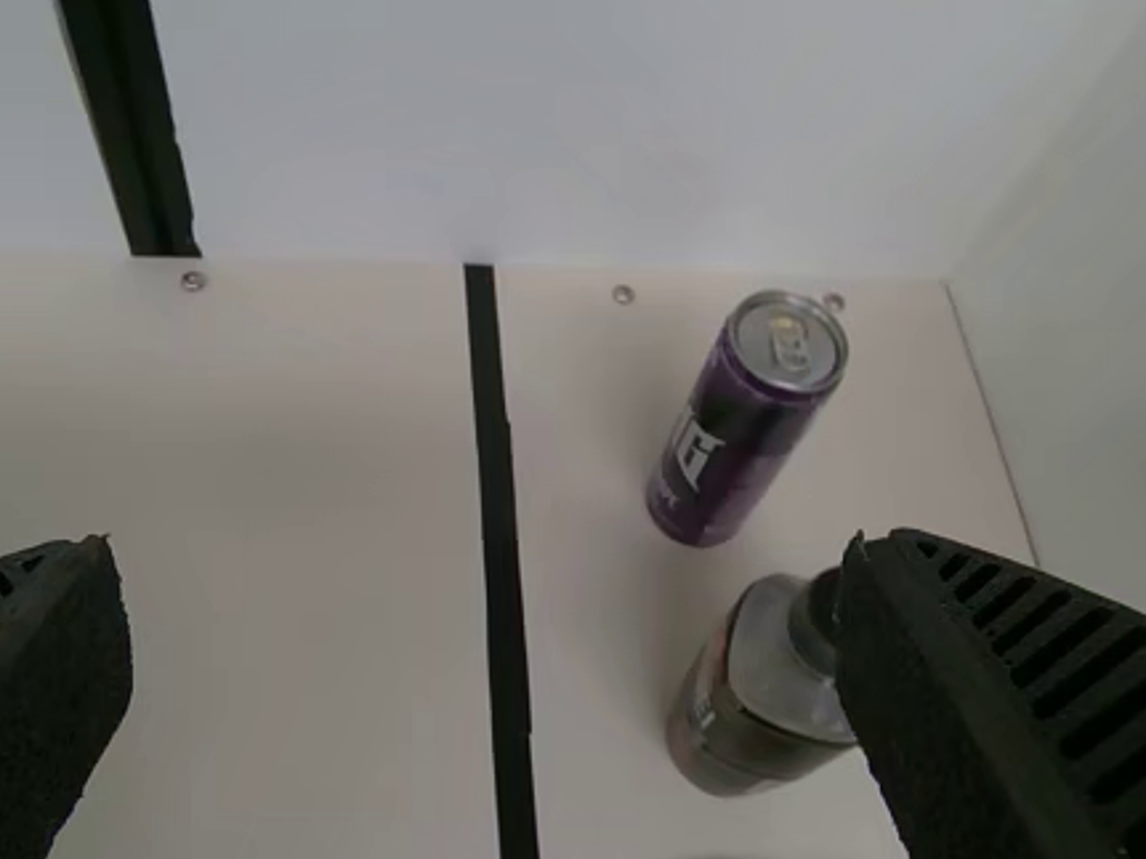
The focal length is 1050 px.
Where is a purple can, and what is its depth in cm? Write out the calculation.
Location: (777, 357)
Endpoints: (693, 393), (793, 443)
Span in the image = sqrt((793 - 693)**2 + (443 - 393)**2) = 112 px
True span ~ 5.1 cm
Depth = focal length * true span / span in the image = 1050 * 5.1 / 112 = 47.8 cm
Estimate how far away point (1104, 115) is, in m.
0.551
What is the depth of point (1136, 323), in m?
0.528
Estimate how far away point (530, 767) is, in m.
0.502
